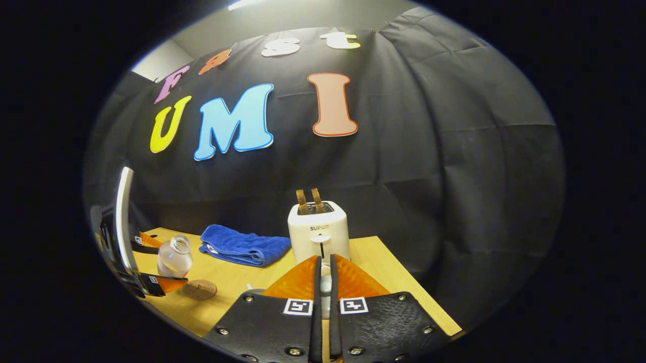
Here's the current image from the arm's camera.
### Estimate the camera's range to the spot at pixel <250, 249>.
0.383 m

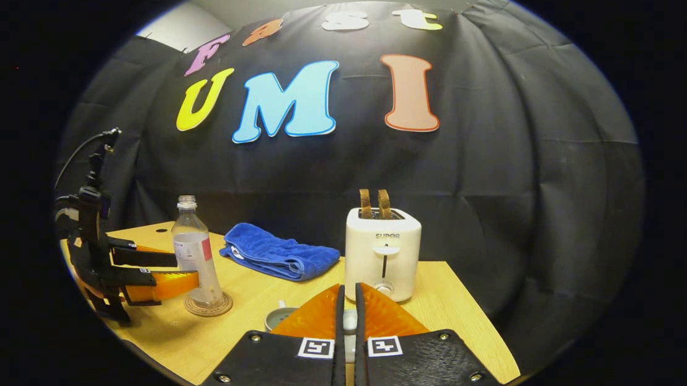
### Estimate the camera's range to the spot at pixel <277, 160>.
0.546 m

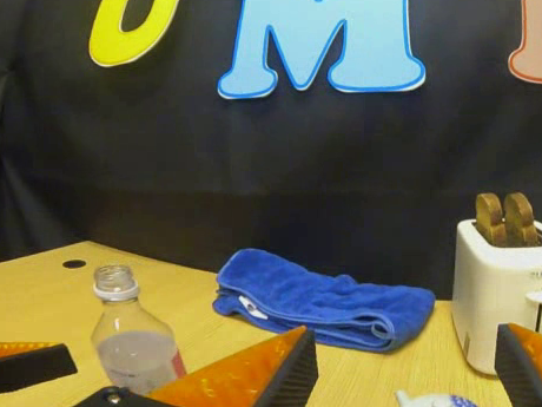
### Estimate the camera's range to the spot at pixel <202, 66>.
0.646 m

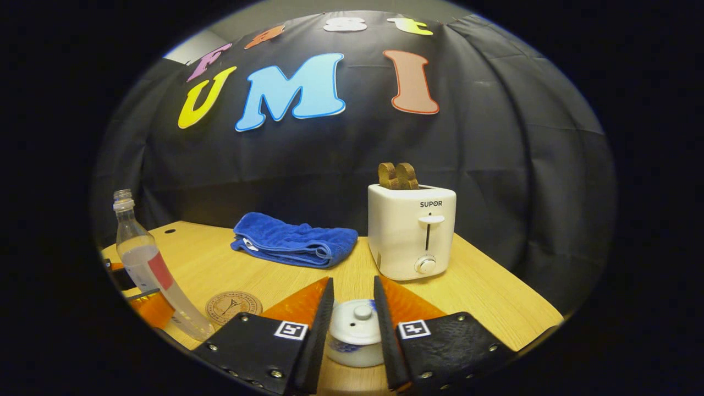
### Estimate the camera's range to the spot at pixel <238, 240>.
0.371 m

